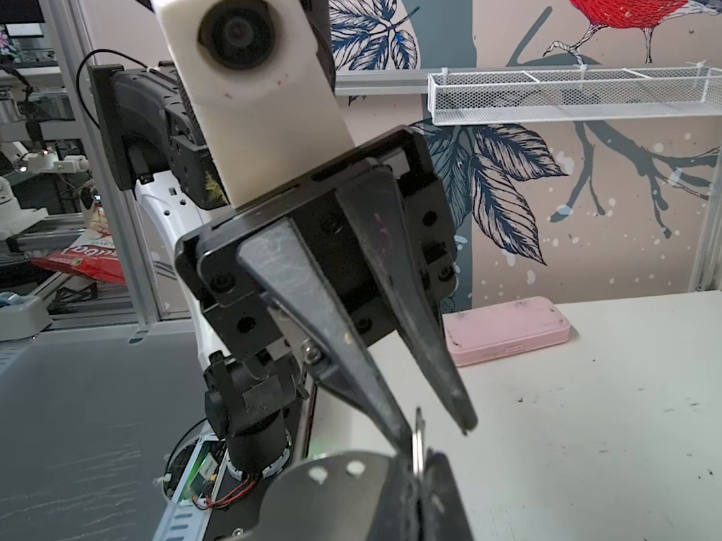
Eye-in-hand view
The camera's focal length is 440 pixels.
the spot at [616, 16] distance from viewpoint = 602 millimetres
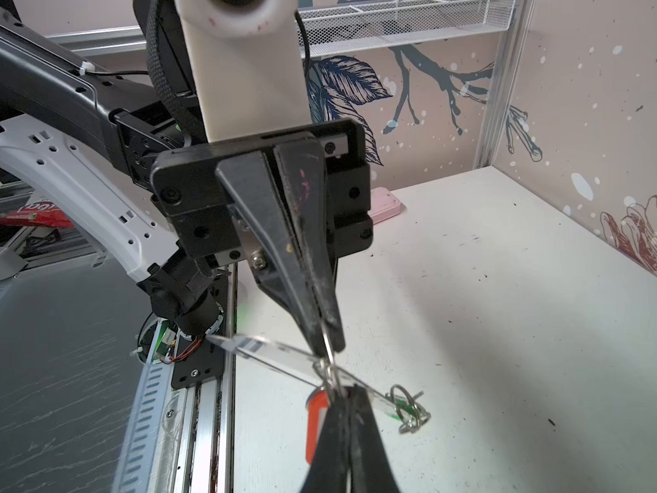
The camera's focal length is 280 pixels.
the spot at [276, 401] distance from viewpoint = 389 millimetres
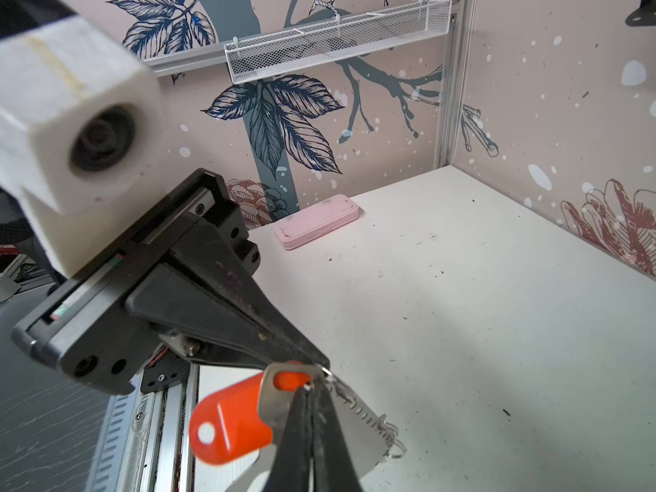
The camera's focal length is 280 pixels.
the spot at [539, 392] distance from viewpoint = 358 millimetres
